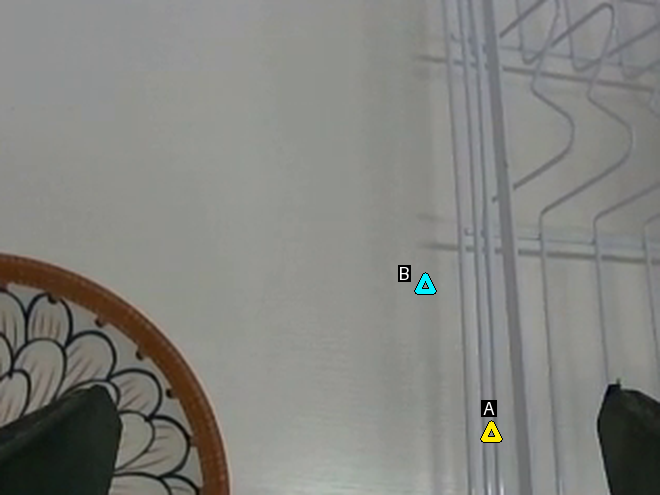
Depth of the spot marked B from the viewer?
About 41 centimetres.
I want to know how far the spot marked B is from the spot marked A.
About 8 centimetres.
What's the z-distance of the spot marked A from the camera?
About 39 centimetres.
